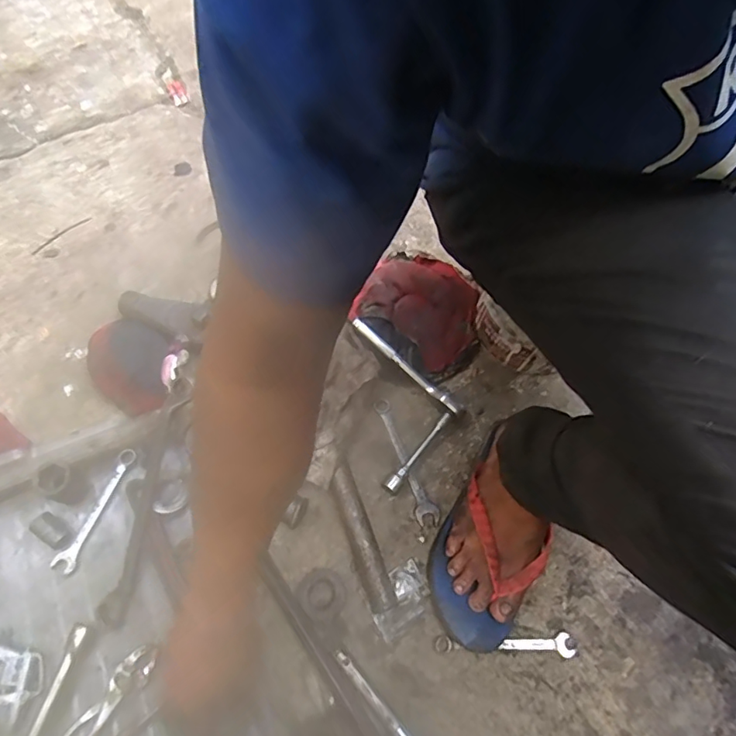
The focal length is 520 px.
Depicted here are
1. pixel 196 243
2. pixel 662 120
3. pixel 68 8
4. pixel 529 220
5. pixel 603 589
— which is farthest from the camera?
pixel 68 8

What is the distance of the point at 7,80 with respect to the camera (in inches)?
36.06

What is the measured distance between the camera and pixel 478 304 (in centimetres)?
70.1

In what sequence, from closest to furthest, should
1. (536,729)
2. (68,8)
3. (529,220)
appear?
(529,220) → (536,729) → (68,8)

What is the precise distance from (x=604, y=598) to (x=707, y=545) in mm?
406

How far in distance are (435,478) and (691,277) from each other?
0.43m

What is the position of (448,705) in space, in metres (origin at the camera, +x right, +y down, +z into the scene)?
(0.085, 0.353, 0.544)

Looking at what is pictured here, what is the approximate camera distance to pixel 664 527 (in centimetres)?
27.9

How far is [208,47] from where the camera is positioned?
0.20 metres

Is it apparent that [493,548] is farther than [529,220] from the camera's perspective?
Yes

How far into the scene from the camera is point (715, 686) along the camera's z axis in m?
0.56

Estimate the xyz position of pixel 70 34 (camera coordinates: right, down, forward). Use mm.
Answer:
(-557, -625, 976)

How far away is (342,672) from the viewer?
55.2cm

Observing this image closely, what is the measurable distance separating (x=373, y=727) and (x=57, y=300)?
26.28 inches

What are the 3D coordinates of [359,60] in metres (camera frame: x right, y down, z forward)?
(-0.003, -0.100, 0.169)

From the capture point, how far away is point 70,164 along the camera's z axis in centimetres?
83.8

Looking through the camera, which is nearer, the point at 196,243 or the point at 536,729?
the point at 536,729

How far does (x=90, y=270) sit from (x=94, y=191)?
15.9cm

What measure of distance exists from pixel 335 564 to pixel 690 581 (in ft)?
1.34

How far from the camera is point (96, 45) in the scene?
97.4 cm

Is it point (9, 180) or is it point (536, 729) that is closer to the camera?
point (536, 729)

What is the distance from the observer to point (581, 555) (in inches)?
24.15

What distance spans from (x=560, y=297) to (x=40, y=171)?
0.86m
